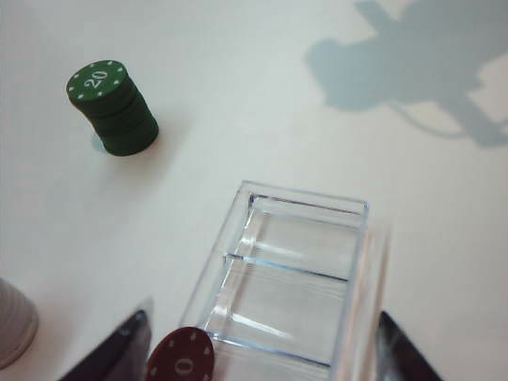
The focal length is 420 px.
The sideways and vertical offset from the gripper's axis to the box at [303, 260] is 0.9 cm to the right and 8.7 cm down.
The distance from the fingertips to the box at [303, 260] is 14.6 cm.
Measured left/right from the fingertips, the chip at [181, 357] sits 4.4 cm to the left.
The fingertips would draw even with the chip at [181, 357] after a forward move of 5.6 cm.
